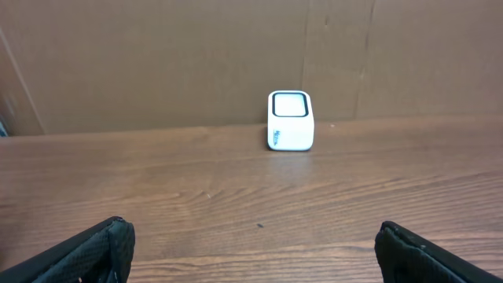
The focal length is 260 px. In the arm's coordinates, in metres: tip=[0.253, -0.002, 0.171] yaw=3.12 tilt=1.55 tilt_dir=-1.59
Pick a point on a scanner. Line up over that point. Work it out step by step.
Scanner: at (290, 120)
Spot straight below the gripper: below the image
Error right in the image ≈ 0.074 m
Error up in the image ≈ 0.392 m
Image right, in the arm's axes = (cos(yaw), sin(yaw)) = (cos(3.12), sin(3.12)) = (-1.000, 0.022)
Image up, in the arm's axes = (-sin(yaw), cos(yaw)) = (-0.022, -1.000)
Move = error right * image right + error up * image up = 0.074 * (-1.000, 0.022) + 0.392 * (-0.022, -1.000) = (-0.083, -0.390) m
New position = tip + move = (0.253, -0.002) + (-0.083, -0.390) = (0.170, -0.392) m
Length of the move = sqrt((-0.083)^2 + (-0.390)^2) = 0.399 m
Lined up before moving (within 0.02 m)? 0.399 >= 0.02, so no
